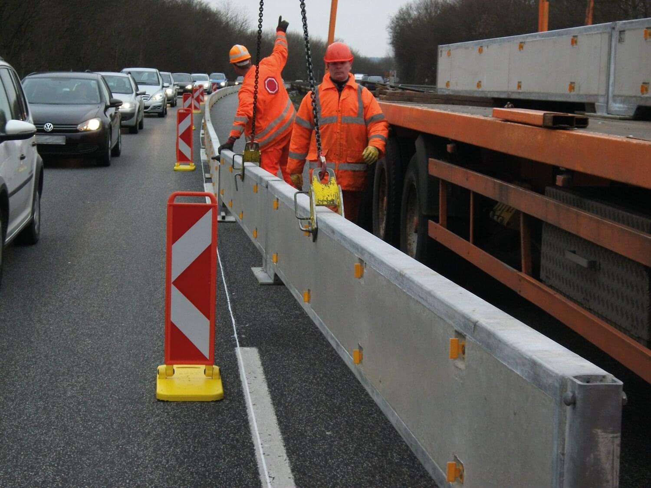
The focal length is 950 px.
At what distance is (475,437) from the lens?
2.88 metres

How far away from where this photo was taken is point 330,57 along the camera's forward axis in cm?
763

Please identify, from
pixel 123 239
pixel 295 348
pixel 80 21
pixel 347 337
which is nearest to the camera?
pixel 347 337

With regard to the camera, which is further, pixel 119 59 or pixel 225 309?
pixel 119 59

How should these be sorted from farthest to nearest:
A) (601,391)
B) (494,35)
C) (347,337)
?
(494,35) → (347,337) → (601,391)

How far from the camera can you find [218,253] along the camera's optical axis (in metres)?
9.66

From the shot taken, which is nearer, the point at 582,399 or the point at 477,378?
the point at 582,399

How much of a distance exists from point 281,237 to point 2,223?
8.34 feet

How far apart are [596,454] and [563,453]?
0.27 feet

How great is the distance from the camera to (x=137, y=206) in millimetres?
12930

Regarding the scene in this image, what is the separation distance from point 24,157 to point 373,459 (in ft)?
18.3

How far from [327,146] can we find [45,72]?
13.8 metres

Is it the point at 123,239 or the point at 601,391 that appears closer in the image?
the point at 601,391

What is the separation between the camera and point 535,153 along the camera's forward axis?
4.89m

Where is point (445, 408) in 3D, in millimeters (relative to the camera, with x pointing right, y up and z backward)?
(398, -549, -3180)

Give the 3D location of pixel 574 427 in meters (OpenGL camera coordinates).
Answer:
(0.58, -0.43, -2.21)

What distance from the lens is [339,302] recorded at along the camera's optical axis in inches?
189

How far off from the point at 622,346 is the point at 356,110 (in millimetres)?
4228

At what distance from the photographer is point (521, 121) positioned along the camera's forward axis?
5160 millimetres

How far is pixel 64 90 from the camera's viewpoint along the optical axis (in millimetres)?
19219

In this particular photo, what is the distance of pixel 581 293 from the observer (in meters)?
4.54

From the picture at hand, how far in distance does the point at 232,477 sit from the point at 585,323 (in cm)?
174

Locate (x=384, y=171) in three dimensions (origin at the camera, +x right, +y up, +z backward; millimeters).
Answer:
(541, 667, -8789)
